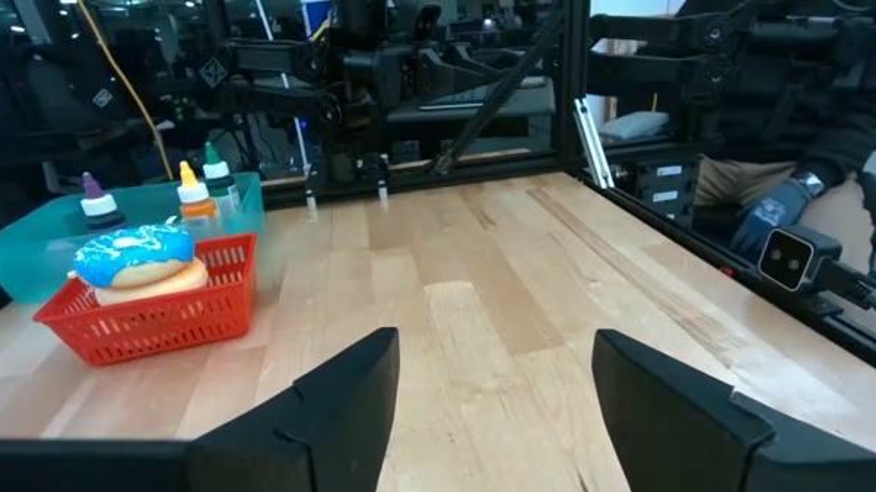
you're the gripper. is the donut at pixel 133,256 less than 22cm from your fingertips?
No
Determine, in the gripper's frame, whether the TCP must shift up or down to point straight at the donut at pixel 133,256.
Down
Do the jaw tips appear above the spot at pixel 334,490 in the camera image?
Yes
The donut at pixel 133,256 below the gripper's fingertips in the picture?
No
